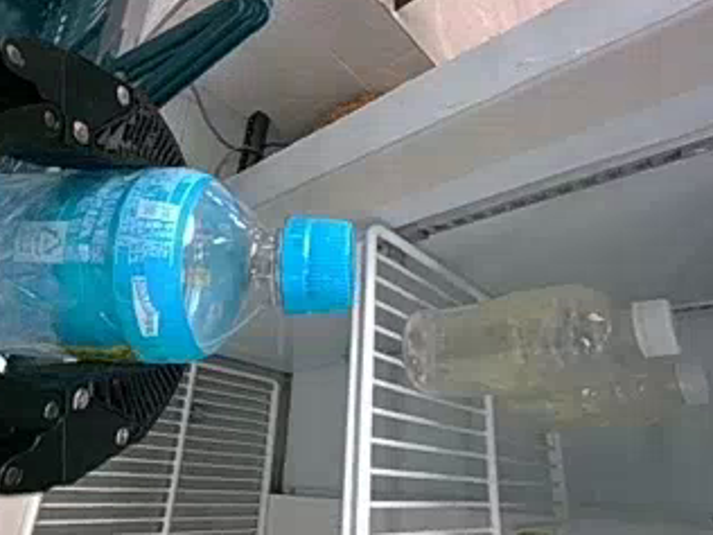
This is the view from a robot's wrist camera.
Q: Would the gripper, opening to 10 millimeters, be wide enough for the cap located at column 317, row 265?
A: no
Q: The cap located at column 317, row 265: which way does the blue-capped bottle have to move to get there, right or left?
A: right
